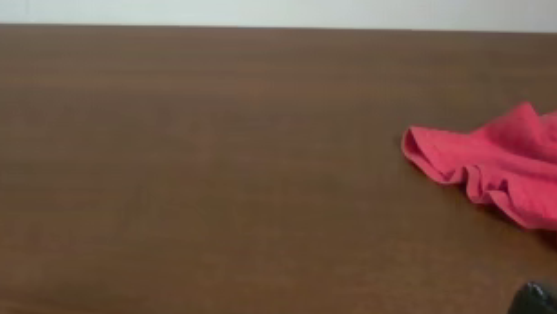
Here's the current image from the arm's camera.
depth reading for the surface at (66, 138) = 44.6 cm
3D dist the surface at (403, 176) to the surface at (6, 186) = 27.2 cm
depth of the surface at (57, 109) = 48.4 cm
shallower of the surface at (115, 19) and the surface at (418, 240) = The surface at (418, 240)
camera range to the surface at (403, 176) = 40.3 cm
